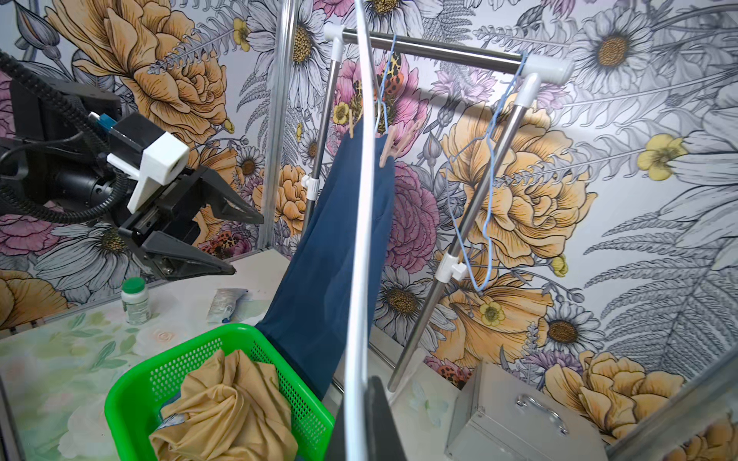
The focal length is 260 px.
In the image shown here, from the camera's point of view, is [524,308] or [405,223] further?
[405,223]

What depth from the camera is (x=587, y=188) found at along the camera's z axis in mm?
506

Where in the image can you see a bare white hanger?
(491, 201)

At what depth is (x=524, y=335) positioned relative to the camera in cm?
62.6

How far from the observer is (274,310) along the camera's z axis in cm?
67.5

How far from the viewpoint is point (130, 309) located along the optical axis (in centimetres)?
61.0

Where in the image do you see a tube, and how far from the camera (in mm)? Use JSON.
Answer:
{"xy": [226, 305], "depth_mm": 708}

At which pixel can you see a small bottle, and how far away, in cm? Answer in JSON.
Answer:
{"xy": [135, 301], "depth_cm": 60.7}

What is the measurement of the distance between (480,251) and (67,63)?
93.9 centimetres

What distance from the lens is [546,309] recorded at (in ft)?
1.928

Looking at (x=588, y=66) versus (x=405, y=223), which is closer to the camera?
(x=588, y=66)

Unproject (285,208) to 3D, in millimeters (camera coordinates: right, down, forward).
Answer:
(-304, -120, 1017)

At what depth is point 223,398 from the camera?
0.411 m

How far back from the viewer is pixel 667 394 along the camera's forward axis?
1.648 feet

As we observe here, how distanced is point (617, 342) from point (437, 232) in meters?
0.422

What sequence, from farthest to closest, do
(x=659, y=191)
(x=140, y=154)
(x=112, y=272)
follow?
1. (x=112, y=272)
2. (x=659, y=191)
3. (x=140, y=154)

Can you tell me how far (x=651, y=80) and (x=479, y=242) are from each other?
0.381 m

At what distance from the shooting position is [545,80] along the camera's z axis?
33.8cm

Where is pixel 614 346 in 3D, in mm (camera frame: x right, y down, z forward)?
(522, 203, 534)

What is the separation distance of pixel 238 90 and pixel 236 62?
0.220ft
